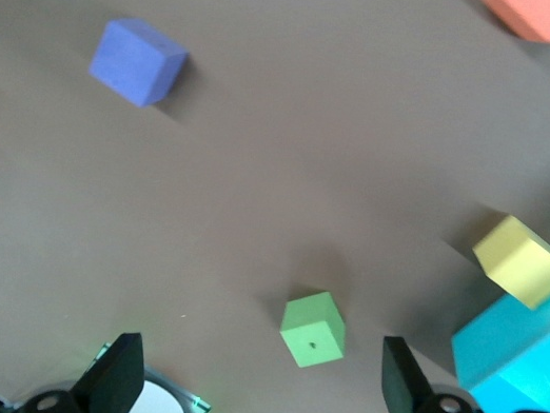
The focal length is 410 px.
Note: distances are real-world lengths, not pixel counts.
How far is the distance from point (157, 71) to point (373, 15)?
22.0 cm

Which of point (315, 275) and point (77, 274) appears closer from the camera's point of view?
point (315, 275)

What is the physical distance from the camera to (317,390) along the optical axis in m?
0.609

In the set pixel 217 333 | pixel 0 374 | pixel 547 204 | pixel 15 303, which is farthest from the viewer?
pixel 0 374

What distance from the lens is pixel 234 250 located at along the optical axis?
53.5cm

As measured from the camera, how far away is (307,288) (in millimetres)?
539

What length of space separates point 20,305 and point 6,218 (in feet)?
0.492

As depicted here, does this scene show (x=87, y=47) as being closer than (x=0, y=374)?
Yes

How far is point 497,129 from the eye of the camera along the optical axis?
41.7cm

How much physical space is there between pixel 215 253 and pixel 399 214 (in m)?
0.241

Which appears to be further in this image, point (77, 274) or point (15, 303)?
point (15, 303)

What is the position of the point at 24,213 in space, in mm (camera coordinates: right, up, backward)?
(-342, -9, -570)

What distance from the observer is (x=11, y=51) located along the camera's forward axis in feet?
1.570

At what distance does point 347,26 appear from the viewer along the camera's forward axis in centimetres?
40.4

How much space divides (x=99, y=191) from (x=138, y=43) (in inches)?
8.67

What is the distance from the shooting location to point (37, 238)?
0.584 metres

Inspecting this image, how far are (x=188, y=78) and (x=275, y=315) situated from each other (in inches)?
12.94

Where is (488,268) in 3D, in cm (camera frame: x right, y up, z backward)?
(23.2, -6.7, -43.3)

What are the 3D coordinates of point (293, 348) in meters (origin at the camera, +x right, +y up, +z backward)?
(0.023, -0.177, -0.511)

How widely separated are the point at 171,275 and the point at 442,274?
357 mm

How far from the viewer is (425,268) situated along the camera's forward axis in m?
0.498

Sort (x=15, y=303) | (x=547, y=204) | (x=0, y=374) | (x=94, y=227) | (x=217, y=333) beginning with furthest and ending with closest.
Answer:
(x=0, y=374)
(x=15, y=303)
(x=217, y=333)
(x=94, y=227)
(x=547, y=204)

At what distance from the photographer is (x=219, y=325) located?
591 mm
